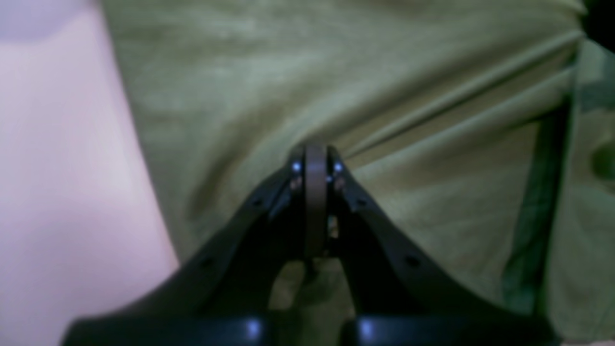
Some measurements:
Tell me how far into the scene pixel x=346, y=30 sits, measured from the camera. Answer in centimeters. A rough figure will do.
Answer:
15 centimeters
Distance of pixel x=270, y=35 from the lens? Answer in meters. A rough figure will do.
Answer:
0.14 meters
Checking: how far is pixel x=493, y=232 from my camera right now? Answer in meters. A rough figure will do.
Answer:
0.13 meters
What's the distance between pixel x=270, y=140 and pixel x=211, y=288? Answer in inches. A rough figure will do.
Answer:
3 inches
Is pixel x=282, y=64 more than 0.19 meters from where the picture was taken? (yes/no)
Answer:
no
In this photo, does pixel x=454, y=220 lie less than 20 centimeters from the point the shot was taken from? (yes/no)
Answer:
yes
